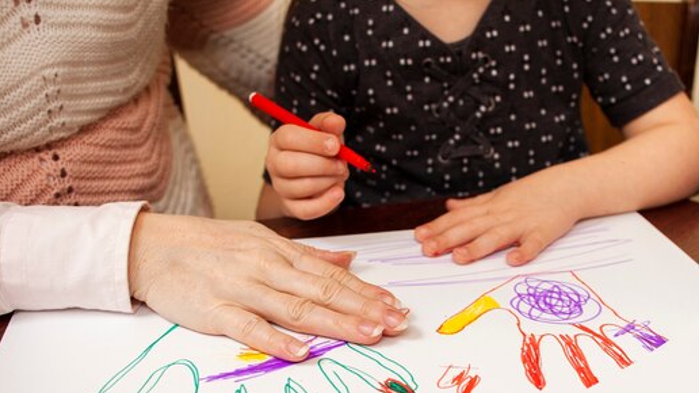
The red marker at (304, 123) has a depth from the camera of 62.6 centimetres.
